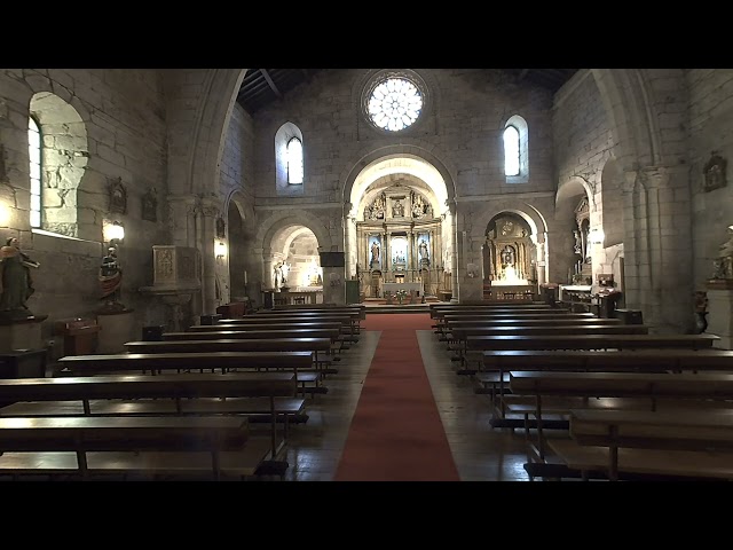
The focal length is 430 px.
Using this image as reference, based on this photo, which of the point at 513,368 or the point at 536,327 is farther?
the point at 536,327

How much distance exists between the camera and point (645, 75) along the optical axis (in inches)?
358

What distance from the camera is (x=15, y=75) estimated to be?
6414 millimetres

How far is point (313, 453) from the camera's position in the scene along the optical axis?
3.36 meters

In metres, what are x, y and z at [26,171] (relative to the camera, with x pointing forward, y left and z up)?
(6.50, 5.08, 1.55)

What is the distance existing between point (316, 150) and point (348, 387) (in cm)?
1322

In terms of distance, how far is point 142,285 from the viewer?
973 cm

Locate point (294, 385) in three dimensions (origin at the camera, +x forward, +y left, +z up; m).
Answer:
(2.99, 0.49, -0.76)

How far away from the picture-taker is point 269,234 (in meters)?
17.2

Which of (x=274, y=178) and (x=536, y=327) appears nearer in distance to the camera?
(x=536, y=327)

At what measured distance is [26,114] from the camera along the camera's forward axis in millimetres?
6598

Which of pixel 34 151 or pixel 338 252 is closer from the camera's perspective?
pixel 34 151

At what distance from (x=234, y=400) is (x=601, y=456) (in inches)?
120

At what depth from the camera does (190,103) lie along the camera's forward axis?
10.7 m

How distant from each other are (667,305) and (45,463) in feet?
33.7

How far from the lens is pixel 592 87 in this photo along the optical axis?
520 inches

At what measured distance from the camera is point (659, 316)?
351 inches

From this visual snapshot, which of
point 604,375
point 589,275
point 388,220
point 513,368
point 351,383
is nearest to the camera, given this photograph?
point 604,375

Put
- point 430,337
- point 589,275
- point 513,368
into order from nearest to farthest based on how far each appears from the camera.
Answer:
point 513,368, point 430,337, point 589,275

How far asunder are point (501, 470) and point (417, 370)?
3382 millimetres

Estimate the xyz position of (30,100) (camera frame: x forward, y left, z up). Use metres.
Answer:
(6.70, 5.18, 2.69)

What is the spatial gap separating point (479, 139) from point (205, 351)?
14244 mm

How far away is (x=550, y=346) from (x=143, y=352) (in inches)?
184
